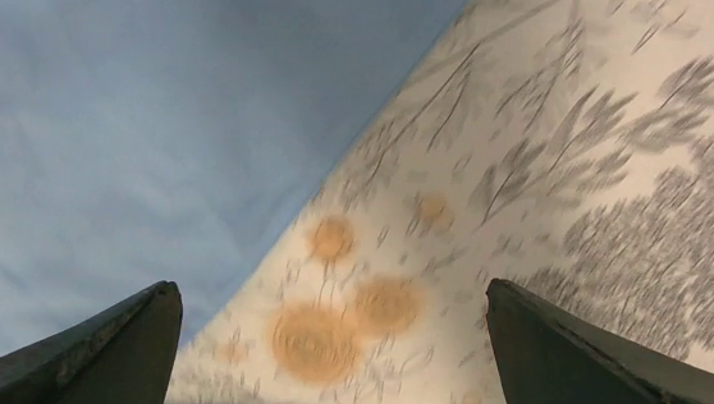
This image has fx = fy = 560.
[request] How far is the surface at 480,4 from where the picture was taken? Say it as you would aloud.
[reply] Twenty centimetres.
[request] I need to know: is the surface at 319,64 nearer the camera than the surface at 24,253 is?
[reply] Yep.
[request] I want to know how far the surface at 273,211 is from the camera. Say it as you would aloud.
[reply] Twenty-four centimetres.
[request] please estimate depth for the surface at 109,67
Say it as you would aloud.
[reply] Twenty-three centimetres.
[request] Please estimate how far the surface at 224,78 lies from the surface at 109,67. Say it as you would aloud.
[reply] Five centimetres.
[request] Tell me how far it is between the surface at 480,4 and the surface at 319,64. Say it as you would aloud.
[reply] Six centimetres.
[request] depth from camera for the surface at 224,78
Say it as you would aloud.
[reply] Twenty-two centimetres.
[request] In this picture, how far from the camera is the surface at 343,362? Say it as you would aloud.
[reply] Twenty-six centimetres.
